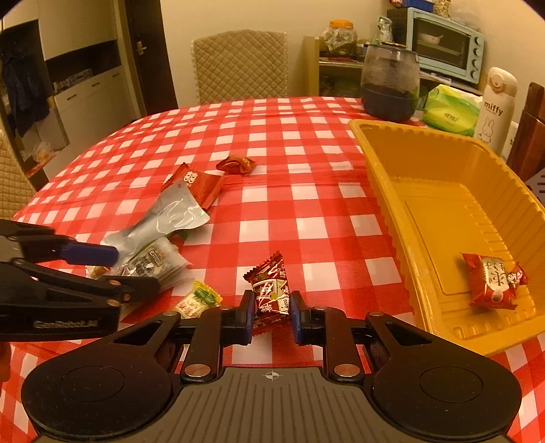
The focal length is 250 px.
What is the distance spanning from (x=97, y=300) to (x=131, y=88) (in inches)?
129.37

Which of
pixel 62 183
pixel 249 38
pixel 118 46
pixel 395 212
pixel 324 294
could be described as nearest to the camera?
pixel 395 212

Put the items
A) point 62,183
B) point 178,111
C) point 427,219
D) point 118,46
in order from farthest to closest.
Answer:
point 118,46, point 178,111, point 62,183, point 427,219

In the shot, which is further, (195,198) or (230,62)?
(230,62)

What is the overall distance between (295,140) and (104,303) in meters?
0.35

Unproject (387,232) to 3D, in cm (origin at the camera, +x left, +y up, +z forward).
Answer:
(-11.3, 0.3, 22.9)

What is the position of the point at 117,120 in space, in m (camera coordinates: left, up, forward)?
(1.728, 1.292, 2.252)

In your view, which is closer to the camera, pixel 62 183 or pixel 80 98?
pixel 62 183

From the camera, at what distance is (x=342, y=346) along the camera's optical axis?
2.69 inches

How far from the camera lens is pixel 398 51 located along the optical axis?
1.117 ft

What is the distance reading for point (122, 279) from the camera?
5.49 inches

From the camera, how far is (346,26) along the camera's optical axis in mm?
835

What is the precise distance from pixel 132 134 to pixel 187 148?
0.721 feet

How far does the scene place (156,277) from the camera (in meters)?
0.19

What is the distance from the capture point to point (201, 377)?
5.4 centimetres

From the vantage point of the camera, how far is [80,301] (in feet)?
0.30

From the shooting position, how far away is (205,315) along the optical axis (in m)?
0.09

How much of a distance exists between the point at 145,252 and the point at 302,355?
0.498 feet

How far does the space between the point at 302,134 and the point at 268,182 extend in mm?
154

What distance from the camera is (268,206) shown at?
0.872ft

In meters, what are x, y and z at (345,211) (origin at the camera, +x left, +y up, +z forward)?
(-0.077, 0.025, 0.255)

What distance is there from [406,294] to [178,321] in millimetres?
173

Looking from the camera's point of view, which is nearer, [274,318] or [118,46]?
[274,318]
